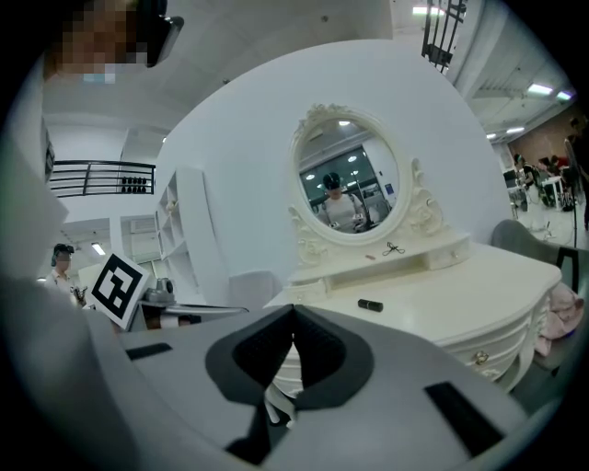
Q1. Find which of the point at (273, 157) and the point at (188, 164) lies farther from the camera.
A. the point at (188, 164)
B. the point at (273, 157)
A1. A

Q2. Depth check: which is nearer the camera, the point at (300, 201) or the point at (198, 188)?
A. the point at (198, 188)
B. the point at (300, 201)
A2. B

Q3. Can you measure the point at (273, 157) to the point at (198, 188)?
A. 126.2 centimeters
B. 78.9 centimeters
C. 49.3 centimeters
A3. B

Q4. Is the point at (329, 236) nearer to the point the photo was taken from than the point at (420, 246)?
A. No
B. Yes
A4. A

